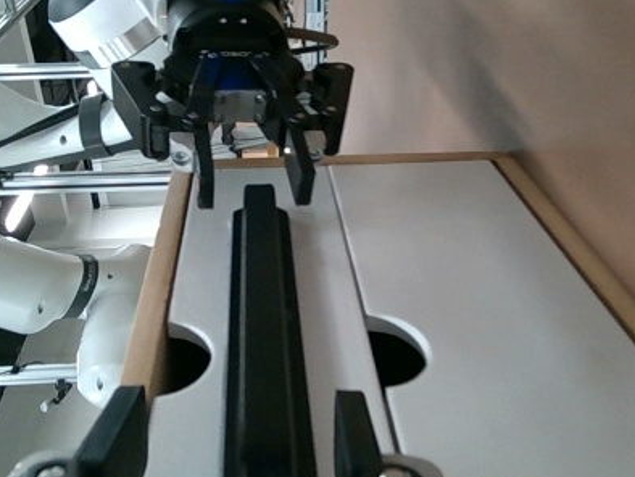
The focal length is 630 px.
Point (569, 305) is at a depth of 10 in.
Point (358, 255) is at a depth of 11 in.
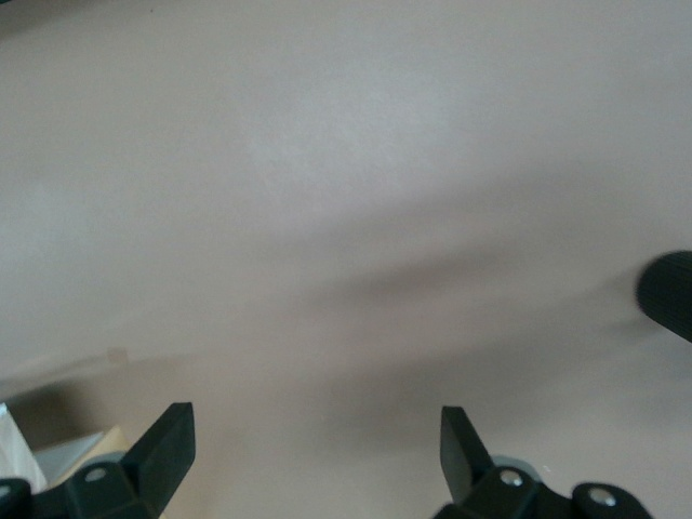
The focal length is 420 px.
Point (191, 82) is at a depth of 20 in.
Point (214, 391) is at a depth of 23 in.
